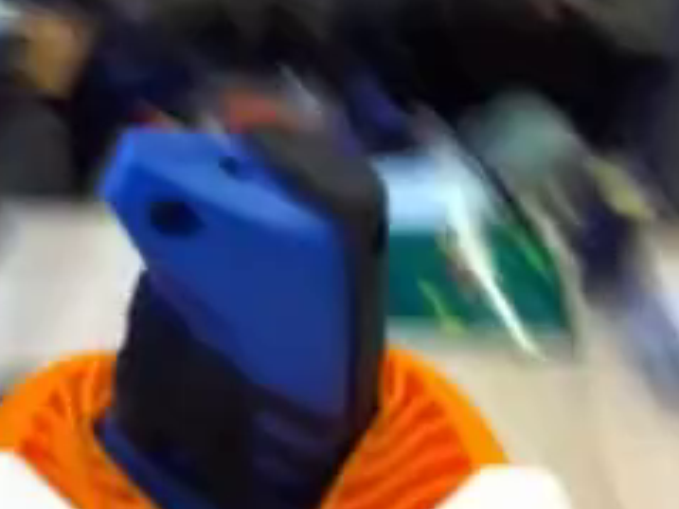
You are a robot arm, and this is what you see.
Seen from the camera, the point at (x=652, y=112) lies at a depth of 2158 mm.
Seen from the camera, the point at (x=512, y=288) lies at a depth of 857 mm.
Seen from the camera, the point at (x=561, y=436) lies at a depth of 724 mm.
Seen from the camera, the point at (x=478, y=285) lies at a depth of 858 mm.
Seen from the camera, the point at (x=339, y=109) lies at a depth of 1240 mm.
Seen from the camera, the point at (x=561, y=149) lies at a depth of 1108 mm.
